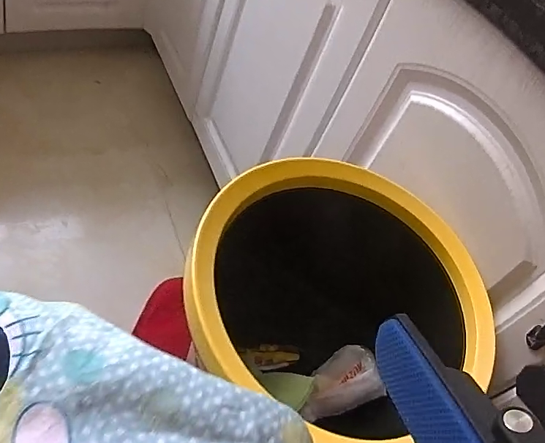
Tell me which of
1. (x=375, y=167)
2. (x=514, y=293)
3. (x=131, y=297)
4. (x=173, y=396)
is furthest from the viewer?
(x=131, y=297)

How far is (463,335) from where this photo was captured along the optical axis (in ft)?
1.225

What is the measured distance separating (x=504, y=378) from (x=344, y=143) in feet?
1.118

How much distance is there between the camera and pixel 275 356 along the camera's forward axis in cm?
52.9

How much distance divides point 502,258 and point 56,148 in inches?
37.91

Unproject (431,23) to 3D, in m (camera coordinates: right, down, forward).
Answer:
(0.170, -0.195, 0.409)

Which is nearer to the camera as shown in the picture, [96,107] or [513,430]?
[513,430]

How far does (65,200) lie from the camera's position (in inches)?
35.43

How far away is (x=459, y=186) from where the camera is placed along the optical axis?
1.375ft

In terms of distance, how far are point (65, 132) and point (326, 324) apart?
82.8cm

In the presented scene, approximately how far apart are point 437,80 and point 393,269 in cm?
19.7

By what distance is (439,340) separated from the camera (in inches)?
15.81

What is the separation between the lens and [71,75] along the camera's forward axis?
1.145 m

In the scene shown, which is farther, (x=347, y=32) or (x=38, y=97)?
(x=38, y=97)

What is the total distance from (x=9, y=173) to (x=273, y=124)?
0.620 m

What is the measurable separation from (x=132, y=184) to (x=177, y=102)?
1.094 ft

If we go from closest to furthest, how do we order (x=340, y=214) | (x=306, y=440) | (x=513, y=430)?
(x=513, y=430)
(x=306, y=440)
(x=340, y=214)

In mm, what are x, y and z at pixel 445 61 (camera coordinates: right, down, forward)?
(178, -153, 406)

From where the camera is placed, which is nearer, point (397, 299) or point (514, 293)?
point (514, 293)

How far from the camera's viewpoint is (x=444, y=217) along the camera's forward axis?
44.1 cm

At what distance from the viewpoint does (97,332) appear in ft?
0.692

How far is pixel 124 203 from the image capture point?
0.951 metres

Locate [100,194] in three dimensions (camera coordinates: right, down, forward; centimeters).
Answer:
(-37.8, -5.9, 94.4)
